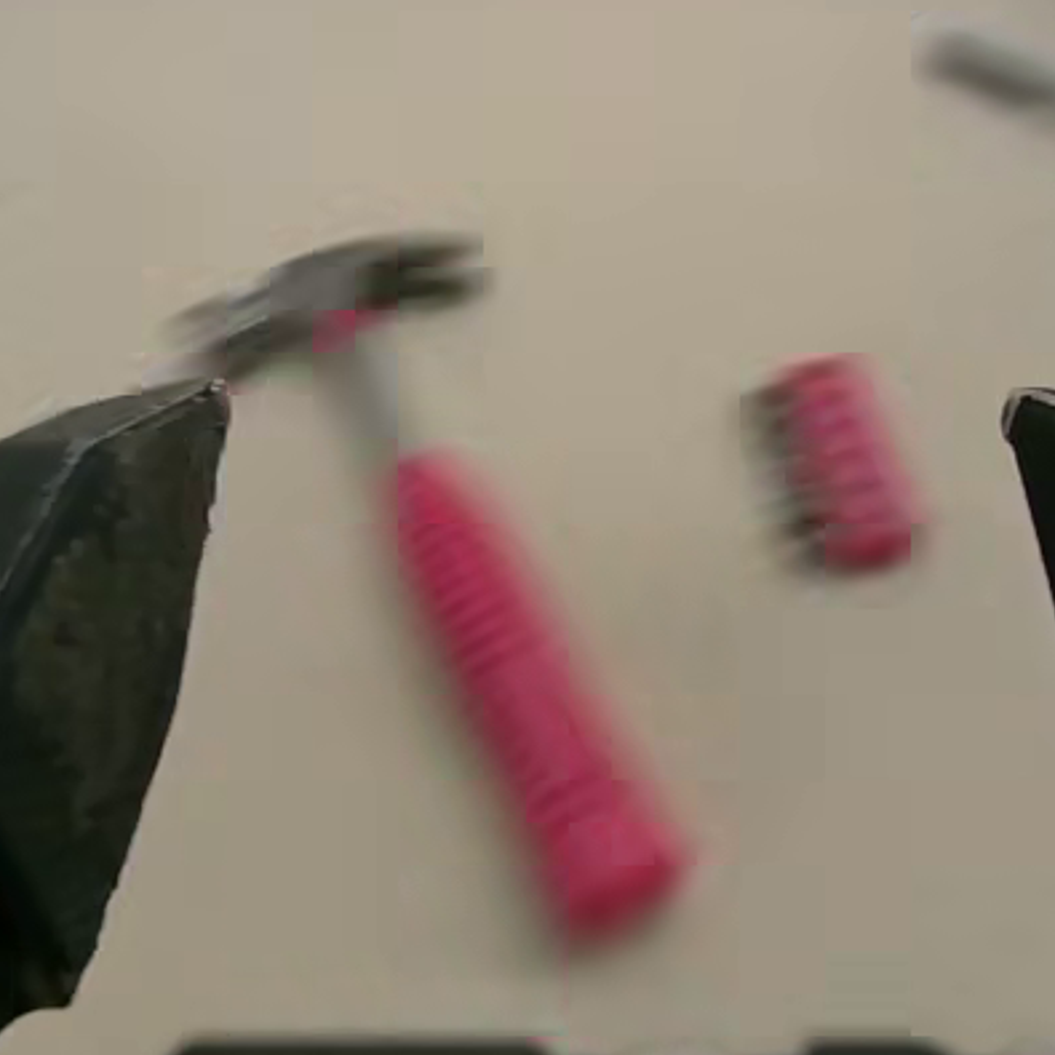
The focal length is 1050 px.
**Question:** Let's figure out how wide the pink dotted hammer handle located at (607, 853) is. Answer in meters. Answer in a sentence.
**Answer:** The physical width of the pink dotted hammer handle located at (607, 853) comes out to 0.020 meters.

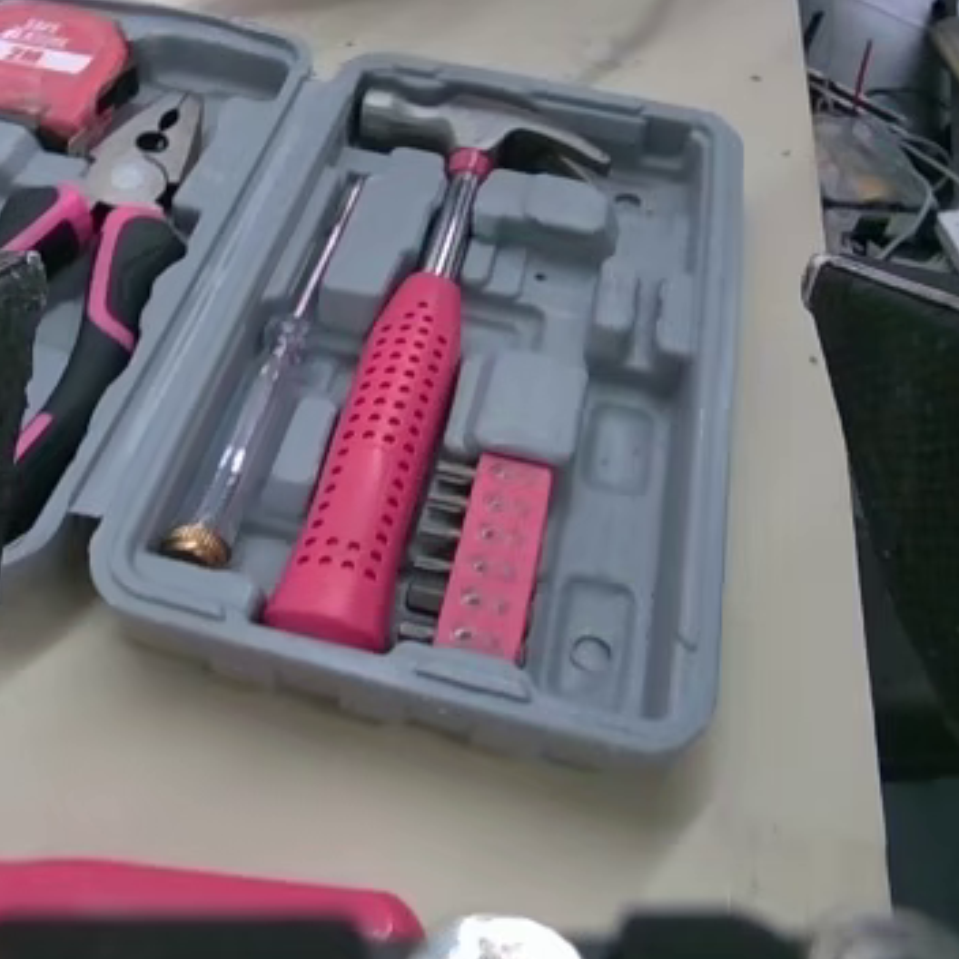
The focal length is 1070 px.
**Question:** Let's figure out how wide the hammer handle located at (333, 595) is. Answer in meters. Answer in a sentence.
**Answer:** The physical width of the hammer handle located at (333, 595) comes out to 0.021 meters.

